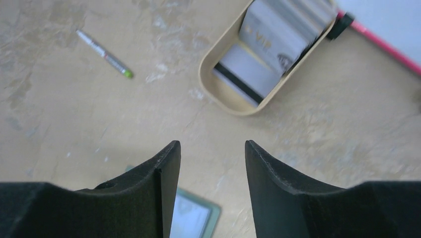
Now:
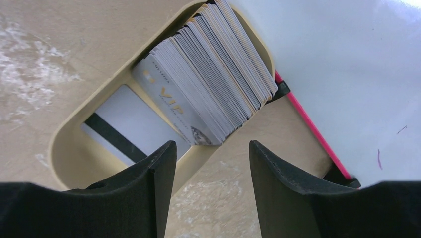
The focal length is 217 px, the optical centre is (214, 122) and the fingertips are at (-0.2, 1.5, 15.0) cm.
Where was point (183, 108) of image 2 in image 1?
[270, 41]
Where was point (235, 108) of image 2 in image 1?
[304, 31]
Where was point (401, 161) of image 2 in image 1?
out of view
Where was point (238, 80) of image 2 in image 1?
[303, 12]
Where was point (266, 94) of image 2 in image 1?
[327, 18]
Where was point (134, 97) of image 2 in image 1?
[241, 50]
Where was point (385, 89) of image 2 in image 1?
out of view
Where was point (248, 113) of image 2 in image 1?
[315, 33]
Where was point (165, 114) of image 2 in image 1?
[260, 56]
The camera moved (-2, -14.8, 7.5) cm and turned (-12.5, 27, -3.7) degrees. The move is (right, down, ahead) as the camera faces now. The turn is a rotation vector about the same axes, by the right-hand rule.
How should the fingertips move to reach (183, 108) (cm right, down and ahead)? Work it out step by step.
Match in image 1: (270, 41)
Lens distortion: small
Corrected for the turn = (270, 41) rotated by (12.5, -27, 3.7) degrees = (173, -17)
Disparity in y = -17 - 108 = -125 px
Pixels from centre = -17 - 122 = -139 px
Depth = (focal length · move down - pixels from centre · move ahead) / disparity = (217 · (-14.8) - (-139) · 7.5) / (-125) = (-3211.6 - (-1042.5)) / (-125) = -2169.1 / (-125) = 17.4 cm
Right of the camera = (x - centre x) · depth / focal length = (183 - 214) · 17.4 / 217 = -2.5 cm
Down from the camera = (y - centre y) · depth / focal length = (108 - 122) · 17.4 / 217 = -1.1 cm
Offset = (right, down, depth) - fingertips = (-2.5, -1.1, 17.4) - (-0.2, 1.5, 15.0) = (-2.3, -2.6, 2.4) cm
Would closing now pinch that exact spot? no
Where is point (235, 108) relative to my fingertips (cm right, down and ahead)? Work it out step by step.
Match in image 1: (304, 31)
Lens distortion: small
Corrected for the turn = (304, 31) rotated by (12.5, -27, 3.7) degrees = (208, -17)
Disparity in y = -17 - 108 = -125 px
Pixels from centre = -17 - 122 = -139 px
Depth = (focal length · move down - pixels from centre · move ahead) / disparity = (217 · (-14.8) - (-139) · 7.5) / (-125) = (-3211.6 - (-1042.5)) / (-125) = -2169.1 / (-125) = 17.4 cm
Right of the camera = (x - centre x) · depth / focal length = (235 - 214) · 17.4 / 217 = 1.7 cm
Down from the camera = (y - centre y) · depth / focal length = (108 - 122) · 17.4 / 217 = -1.1 cm
Offset = (right, down, depth) - fingertips = (1.7, -1.1, 17.4) - (-0.2, 1.5, 15.0) = (1.9, -2.6, 2.4) cm
Would closing now pinch that exact spot? no
